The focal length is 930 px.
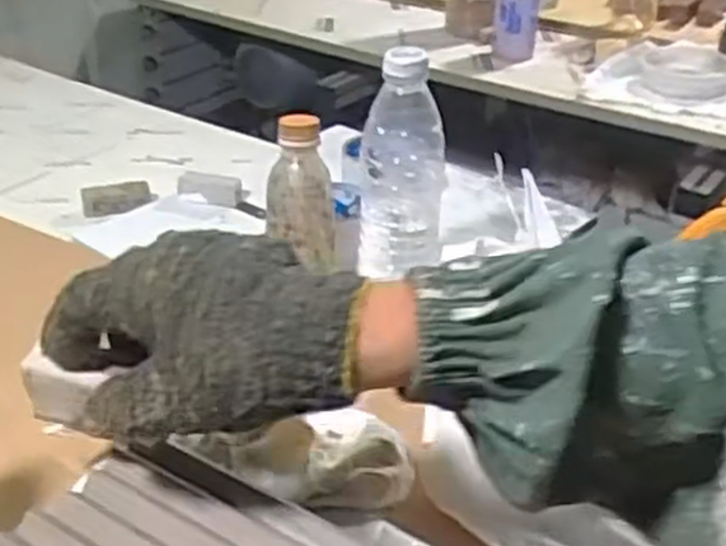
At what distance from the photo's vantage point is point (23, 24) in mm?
1723

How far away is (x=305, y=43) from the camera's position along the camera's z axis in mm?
1616

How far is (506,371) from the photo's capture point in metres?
0.35

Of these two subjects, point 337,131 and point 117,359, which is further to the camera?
point 337,131

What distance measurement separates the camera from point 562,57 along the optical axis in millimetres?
1456

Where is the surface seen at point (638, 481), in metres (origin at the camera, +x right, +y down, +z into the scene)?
(0.123, 0.093, 0.426)

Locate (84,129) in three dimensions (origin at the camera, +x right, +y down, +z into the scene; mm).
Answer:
(-349, -180, 1146)

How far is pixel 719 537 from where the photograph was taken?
0.36 metres

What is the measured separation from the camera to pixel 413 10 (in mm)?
1726

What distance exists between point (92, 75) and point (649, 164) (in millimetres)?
1111

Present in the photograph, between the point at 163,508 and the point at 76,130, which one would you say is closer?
the point at 163,508

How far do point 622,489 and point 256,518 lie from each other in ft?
0.54

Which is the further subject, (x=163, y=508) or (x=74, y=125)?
(x=74, y=125)

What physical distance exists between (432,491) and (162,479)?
0.21 m

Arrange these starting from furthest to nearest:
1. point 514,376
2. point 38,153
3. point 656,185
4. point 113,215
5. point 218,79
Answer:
1. point 218,79
2. point 656,185
3. point 38,153
4. point 113,215
5. point 514,376

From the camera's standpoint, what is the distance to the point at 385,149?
27.50 inches

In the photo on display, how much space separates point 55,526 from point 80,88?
95.9cm

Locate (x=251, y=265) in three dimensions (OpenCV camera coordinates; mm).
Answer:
(-46, -3, 377)

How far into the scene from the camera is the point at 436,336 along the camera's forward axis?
0.35 metres

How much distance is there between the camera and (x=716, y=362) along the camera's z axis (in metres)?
0.36

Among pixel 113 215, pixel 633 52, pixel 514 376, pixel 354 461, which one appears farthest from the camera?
pixel 633 52

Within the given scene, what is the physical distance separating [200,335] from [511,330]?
0.388ft

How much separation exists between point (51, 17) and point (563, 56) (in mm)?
981
